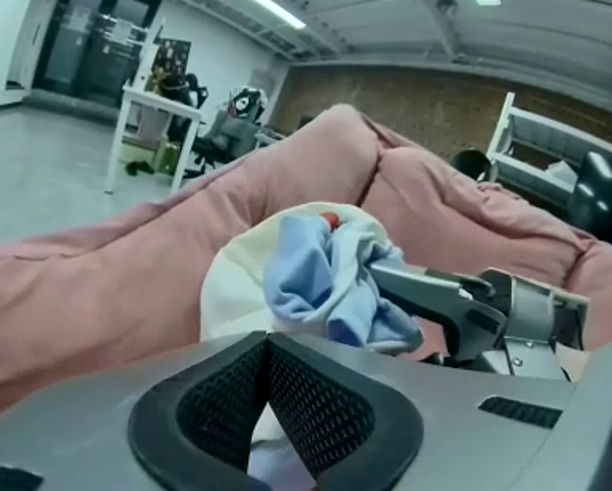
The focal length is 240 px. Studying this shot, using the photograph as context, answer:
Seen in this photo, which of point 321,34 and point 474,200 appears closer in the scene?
point 474,200

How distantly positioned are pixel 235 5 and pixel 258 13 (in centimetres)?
43.6

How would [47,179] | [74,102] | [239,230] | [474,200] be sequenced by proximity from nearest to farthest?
1. [239,230]
2. [474,200]
3. [47,179]
4. [74,102]

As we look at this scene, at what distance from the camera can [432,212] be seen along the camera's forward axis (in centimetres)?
34.3

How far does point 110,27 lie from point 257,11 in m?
2.71

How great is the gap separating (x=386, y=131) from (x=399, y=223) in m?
0.20

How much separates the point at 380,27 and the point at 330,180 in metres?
3.87

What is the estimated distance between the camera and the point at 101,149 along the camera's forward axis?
6.550 ft

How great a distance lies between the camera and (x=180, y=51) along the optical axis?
1120 mm

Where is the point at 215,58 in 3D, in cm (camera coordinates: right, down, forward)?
(-161.3, -359.4, 359.1)

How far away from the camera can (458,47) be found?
2.23 meters

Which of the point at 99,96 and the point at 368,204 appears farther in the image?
the point at 99,96

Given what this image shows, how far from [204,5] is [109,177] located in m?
4.02

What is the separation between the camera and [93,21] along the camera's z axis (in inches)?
83.02

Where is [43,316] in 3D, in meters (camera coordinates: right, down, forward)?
(-0.173, 0.056, 0.106)

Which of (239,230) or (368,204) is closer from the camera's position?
(239,230)

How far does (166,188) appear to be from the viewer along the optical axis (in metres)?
1.94

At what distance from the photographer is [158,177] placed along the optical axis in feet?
6.79

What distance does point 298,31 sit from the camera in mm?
3360

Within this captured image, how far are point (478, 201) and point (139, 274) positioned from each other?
1.434 ft

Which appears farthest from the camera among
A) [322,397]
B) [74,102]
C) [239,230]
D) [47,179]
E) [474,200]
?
[74,102]

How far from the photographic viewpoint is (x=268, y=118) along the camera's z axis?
483.2cm

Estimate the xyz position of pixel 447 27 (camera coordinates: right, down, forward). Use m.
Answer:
(1.734, -2.355, 1.979)
